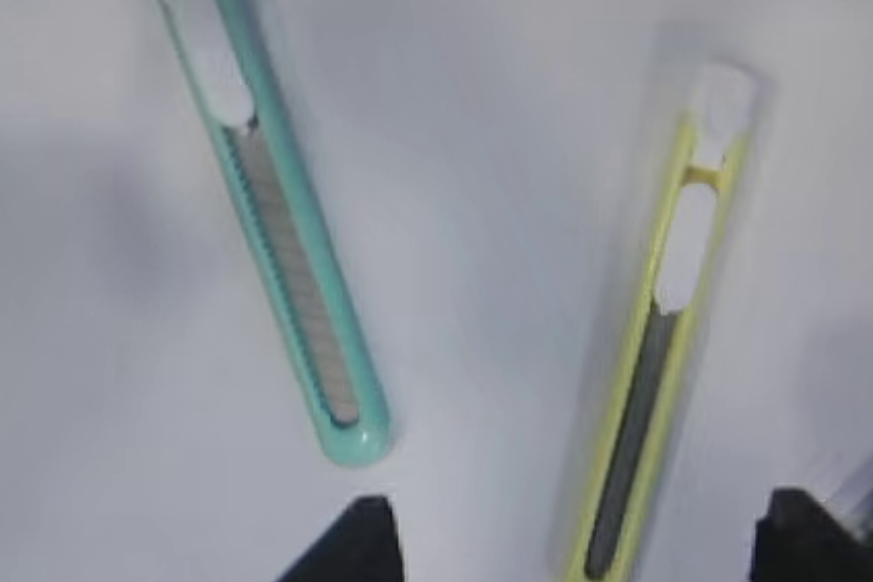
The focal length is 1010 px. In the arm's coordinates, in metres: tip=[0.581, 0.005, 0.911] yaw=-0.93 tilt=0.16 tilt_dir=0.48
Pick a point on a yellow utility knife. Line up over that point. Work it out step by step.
Yellow utility knife: pixel (653, 341)
Going straight down, the gripper lands at: (549, 287)
Error right in the picture ≈ 0.022 m
Error up in the picture ≈ -0.010 m
Picture right, in the arm's axes = (cos(yaw), sin(yaw)) = (cos(-0.93), sin(-0.93)) = (0.598, -0.802)
Picture up, in the arm's axes = (-sin(yaw), cos(yaw)) = (0.802, 0.598)
Move = error right × picture right + error up × picture up = 0.022 × (0.598, -0.802) + (-0.010) × (0.802, 0.598) = (0.005, -0.024) m
Target = tip + move = (0.581, 0.005) + (0.005, -0.024) = (0.586, -0.019) m
Distance to move = √(0.005² + (-0.024)²) = 0.025 m
Lined up before the move (within 0.02 m)? 0.025 ≥ 0.02, so no
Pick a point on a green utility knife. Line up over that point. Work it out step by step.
Green utility knife: pixel (259, 166)
Going straight down, the gripper lands at: (549, 287)
Error right in the picture ≈ -0.062 m
Error up in the picture ≈ 0.029 m
Picture right, in the arm's axes = (cos(yaw), sin(yaw)) = (cos(-0.93), sin(-0.93)) = (0.598, -0.802)
Picture up, in the arm's axes = (-sin(yaw), cos(yaw)) = (0.802, 0.598)
Move = error right × picture right + error up × picture up = -0.062 × (0.598, -0.802) + 0.029 × (0.802, 0.598) = (-0.014, 0.067) m
Target = tip + move = (0.581, 0.005) + (-0.014, 0.067) = (0.567, 0.072) m
Distance to move = √((-0.014)² + 0.067²) = 0.068 m
Lined up before the move (within 0.02 m)? 0.068 ≥ 0.02, so no
